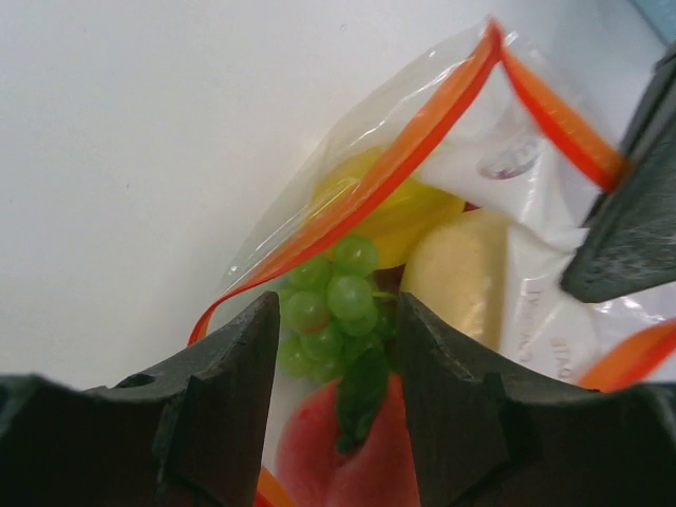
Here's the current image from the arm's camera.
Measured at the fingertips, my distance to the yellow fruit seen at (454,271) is 4.4 cm.
